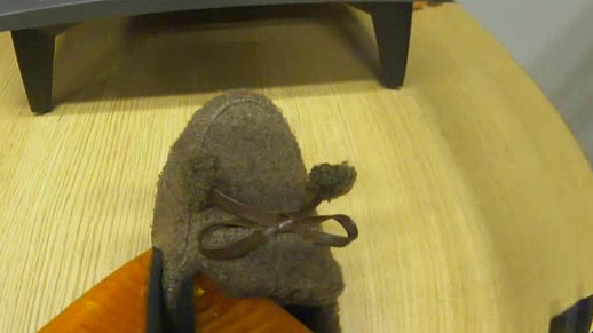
Q: Find the depth of the spot at (294,296). [cm] A rough figure will do.
A: 13 cm
Q: Relative to the camera, is the spot at (452,285) nearer than the spot at (348,71)? Reply YES or NO.
A: YES
Q: How far is the spot at (313,120) from me, looking through this camera? [cm] A rough figure will do.
A: 29 cm
Q: the spot at (282,7) vs the spot at (102,87), which is further away
A: the spot at (282,7)
